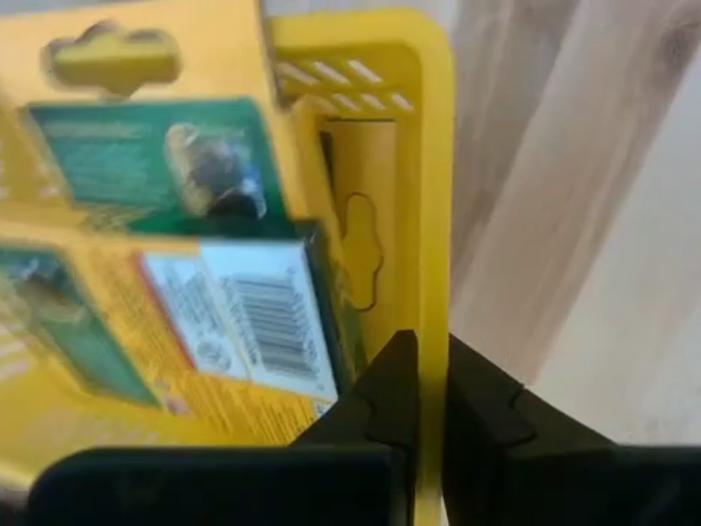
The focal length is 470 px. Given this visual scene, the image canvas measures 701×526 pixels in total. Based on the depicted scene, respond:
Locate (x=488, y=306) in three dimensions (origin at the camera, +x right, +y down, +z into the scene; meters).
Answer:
(0.055, 0.017, 0.184)

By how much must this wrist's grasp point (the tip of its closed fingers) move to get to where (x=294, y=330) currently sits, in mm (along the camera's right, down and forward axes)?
(-30, -5, 0)

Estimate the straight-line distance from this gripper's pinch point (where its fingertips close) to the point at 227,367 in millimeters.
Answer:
51

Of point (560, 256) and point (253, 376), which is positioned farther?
point (560, 256)

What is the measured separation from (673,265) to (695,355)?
39mm

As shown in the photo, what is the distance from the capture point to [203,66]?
0.091 meters

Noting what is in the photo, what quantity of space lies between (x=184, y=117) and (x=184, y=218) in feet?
0.080

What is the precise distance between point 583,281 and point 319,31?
143mm

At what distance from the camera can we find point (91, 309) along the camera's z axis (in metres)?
0.130

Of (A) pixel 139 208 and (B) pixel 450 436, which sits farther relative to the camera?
(A) pixel 139 208

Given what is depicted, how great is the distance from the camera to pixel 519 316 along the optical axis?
0.600 ft

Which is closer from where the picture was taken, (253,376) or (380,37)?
(380,37)

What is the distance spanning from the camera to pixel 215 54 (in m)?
0.088

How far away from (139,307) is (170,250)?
0.97 inches

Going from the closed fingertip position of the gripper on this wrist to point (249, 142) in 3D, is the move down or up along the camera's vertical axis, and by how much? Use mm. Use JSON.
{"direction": "up", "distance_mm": 45}

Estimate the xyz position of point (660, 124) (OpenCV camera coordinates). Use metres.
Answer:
(0.111, -0.049, 0.161)

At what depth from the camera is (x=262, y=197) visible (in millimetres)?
105

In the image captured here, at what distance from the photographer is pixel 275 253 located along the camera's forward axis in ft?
0.323

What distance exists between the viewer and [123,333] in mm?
131

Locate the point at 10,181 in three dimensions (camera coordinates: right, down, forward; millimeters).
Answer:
(-104, -25, 151)

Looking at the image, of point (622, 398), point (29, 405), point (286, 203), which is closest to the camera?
point (286, 203)

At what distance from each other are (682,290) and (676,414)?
0.054 meters

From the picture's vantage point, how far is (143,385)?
140 mm

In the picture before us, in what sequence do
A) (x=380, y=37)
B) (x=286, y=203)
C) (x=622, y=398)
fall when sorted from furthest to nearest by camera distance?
(x=622, y=398), (x=286, y=203), (x=380, y=37)

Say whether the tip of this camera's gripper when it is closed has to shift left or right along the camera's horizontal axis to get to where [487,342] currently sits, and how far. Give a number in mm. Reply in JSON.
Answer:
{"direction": "right", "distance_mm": 38}

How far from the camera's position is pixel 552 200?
0.171 metres

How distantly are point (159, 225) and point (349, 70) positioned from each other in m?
0.056
